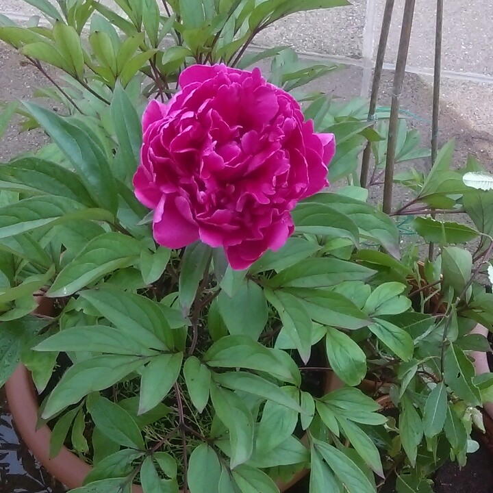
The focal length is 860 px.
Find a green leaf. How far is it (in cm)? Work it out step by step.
Position in the image: (95, 342)
Endpoints: (38, 344), (155, 352)
Size in pixels = √((155 - 38)² + (352 - 344)²) = 117 px
True size ≈ 9.2 cm
Distance from the camera = focal length × true size / size in pixels = 860 × 9.2 / 117 = 67.6 cm
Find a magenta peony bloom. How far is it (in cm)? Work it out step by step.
Position in the image: (228, 162)
Endpoints: (184, 246), (259, 70)
Size in pixels = √((259 - 184)² + (246 - 70)²) = 191 px
True size ≈ 13.5 cm
Distance from the camera = focal length × true size / size in pixels = 860 × 13.5 / 191 = 60.8 cm
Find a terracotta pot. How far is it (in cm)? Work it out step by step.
Position in the image: (65, 457)
Endpoints: (16, 424), (306, 474)
Size in pixels = √((306 - 16)² + (474 - 424)²) = 294 px
True size ≈ 29.8 cm
Distance from the camera = focal length × true size / size in pixels = 860 × 29.8 / 294 = 87.2 cm
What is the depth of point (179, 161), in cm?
60.4
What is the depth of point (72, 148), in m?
0.671
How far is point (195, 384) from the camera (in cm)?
67.7
